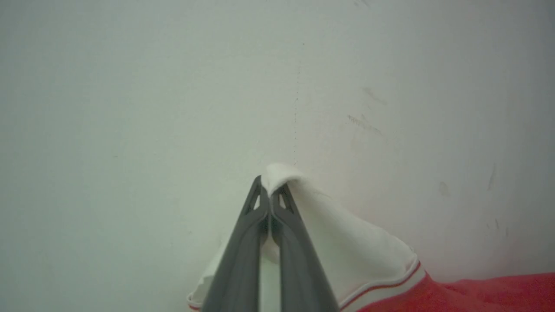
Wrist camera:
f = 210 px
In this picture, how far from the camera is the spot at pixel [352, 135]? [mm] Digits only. 174
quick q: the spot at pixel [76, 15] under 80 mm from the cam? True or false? false
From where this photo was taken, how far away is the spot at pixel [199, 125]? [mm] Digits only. 158
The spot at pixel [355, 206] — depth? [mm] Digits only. 175
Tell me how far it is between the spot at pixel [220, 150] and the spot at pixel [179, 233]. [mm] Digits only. 69
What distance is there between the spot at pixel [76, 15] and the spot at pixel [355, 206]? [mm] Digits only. 258
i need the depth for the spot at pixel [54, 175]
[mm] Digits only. 143
